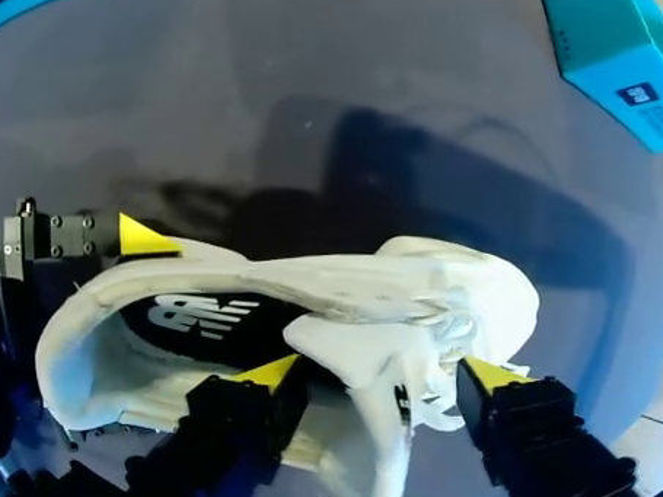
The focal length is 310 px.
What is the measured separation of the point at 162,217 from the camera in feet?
0.580

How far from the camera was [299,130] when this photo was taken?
0.634 feet

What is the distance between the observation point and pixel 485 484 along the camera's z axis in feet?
0.824

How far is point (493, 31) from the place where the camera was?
0.226 metres

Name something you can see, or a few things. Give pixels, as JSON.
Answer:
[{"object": "tongue", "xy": [359, 343]}]

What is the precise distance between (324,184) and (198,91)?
11.2cm

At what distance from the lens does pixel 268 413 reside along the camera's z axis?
0.075 m

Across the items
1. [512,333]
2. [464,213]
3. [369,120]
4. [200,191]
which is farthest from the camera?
[464,213]

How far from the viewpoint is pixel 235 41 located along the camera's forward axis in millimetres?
178

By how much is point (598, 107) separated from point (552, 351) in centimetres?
34.4

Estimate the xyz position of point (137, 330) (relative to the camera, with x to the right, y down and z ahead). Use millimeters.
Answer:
(-109, 44, 141)

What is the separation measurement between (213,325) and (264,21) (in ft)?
0.691

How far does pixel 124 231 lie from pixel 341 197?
136 mm

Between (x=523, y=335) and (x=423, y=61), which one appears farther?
(x=423, y=61)

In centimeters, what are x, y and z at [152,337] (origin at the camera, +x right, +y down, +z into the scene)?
(-10.2, 4.8, 14.5)

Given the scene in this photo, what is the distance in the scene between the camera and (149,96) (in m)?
0.168

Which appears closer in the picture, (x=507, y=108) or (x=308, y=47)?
(x=308, y=47)

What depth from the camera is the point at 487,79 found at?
225mm
